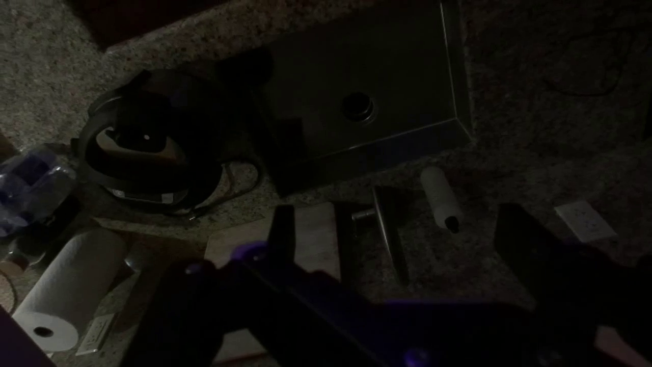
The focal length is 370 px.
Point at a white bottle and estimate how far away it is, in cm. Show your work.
Position in the image: (439, 193)
Edges: (429, 204), (454, 194)
Span in the image = √((454 - 429)² + (204 - 194)²) = 27 px
Real span ≈ 6.5 cm
Depth = focal length · real span / span in the image = 370 · 6.5 / 27 = 89.1 cm
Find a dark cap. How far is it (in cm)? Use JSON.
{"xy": [451, 223], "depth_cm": 84.7}
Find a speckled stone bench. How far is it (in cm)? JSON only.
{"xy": [41, 66], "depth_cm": 79.7}
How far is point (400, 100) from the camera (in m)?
1.035
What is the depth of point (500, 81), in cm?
85.9
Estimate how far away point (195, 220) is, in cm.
106.9
